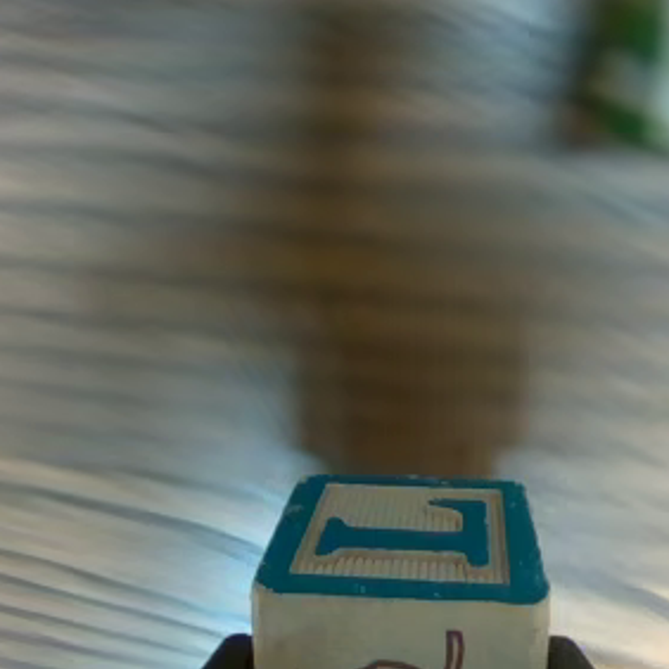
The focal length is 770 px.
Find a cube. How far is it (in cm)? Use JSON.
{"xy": [402, 577], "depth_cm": 8.3}
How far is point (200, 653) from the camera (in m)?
0.133
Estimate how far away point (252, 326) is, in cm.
11.0
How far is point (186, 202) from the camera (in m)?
0.103
